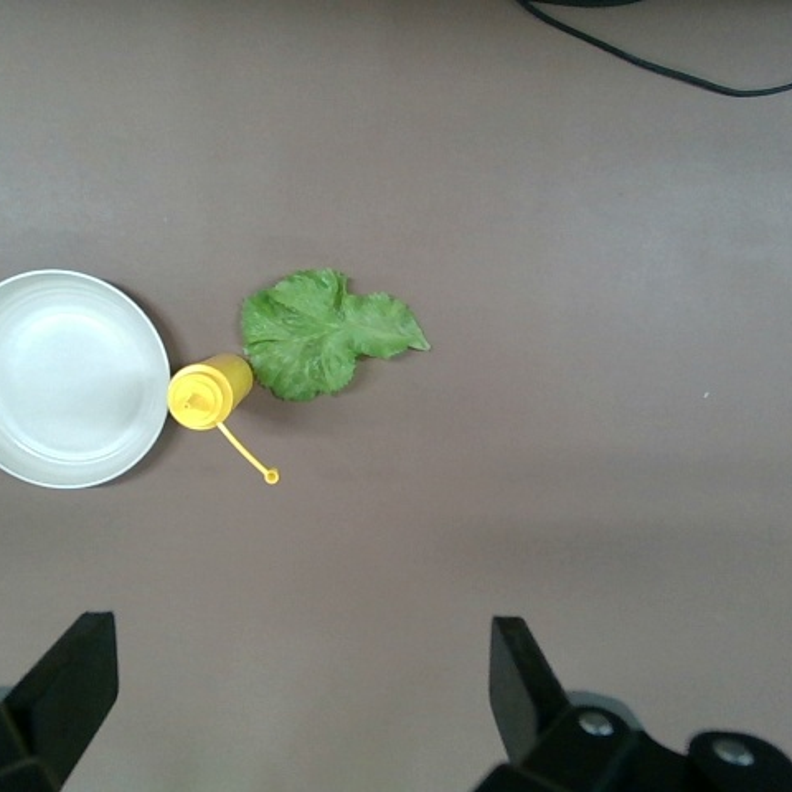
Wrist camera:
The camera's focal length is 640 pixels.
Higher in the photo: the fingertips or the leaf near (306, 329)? the leaf near (306, 329)
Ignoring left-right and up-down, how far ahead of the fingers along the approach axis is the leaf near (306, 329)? 43.0cm
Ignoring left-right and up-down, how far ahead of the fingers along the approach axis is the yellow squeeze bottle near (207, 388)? 29.2cm
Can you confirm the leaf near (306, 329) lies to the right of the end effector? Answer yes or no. no
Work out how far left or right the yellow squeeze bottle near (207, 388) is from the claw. left: 8.8cm
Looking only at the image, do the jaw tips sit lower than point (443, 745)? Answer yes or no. no
